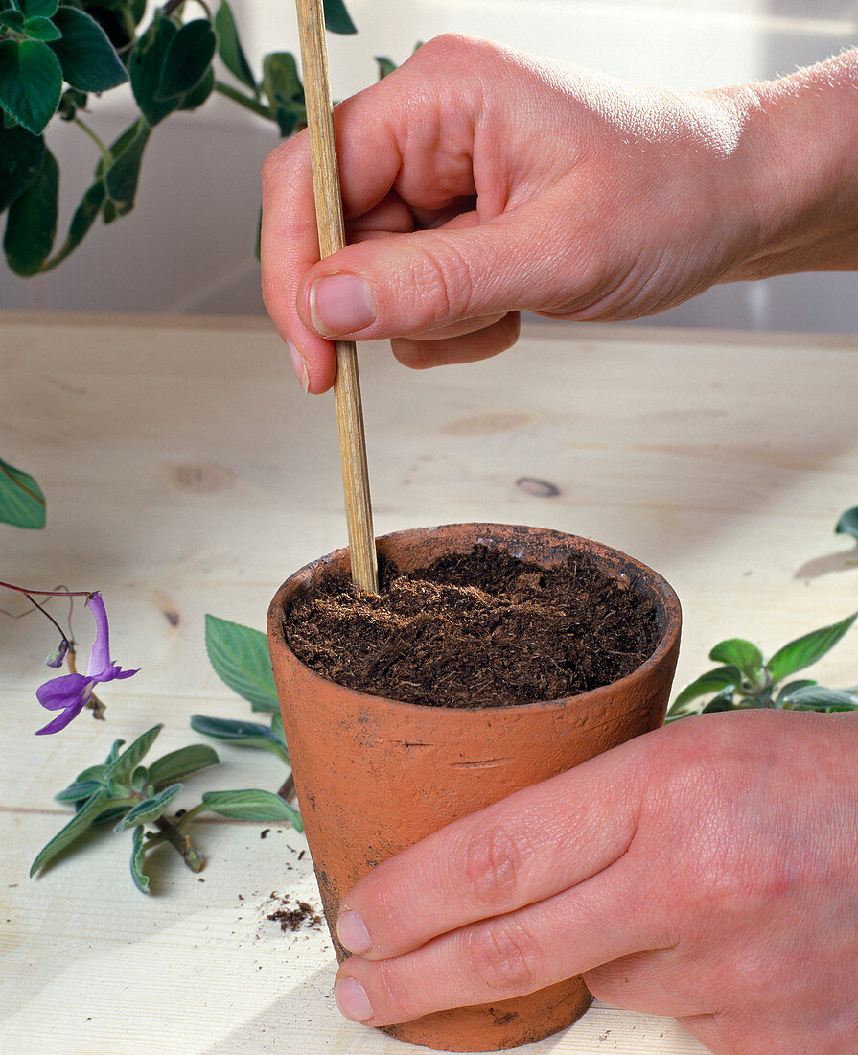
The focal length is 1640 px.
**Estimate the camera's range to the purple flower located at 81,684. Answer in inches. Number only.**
14.9

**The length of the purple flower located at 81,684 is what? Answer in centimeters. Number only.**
3.3

